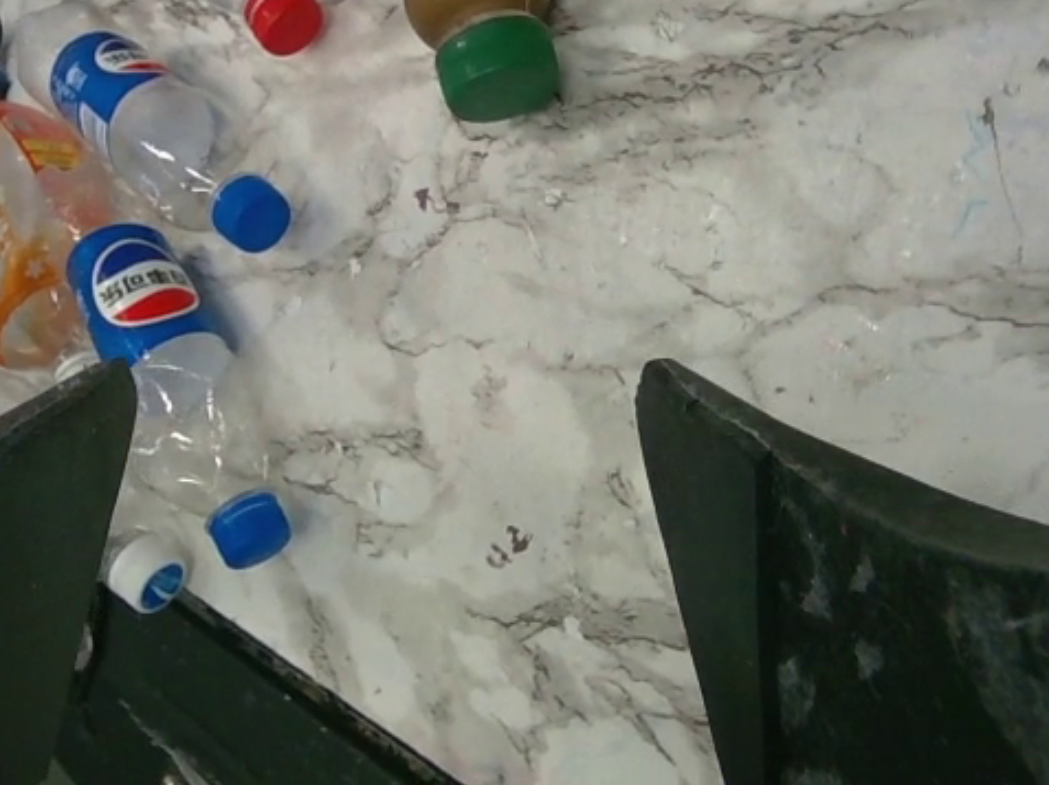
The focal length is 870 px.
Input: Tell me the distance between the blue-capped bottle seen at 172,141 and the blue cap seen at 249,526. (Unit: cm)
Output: 17.2
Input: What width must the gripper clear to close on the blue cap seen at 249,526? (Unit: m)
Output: 0.030
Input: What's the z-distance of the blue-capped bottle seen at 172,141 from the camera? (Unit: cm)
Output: 39.0
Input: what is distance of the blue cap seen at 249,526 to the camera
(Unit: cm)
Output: 34.7
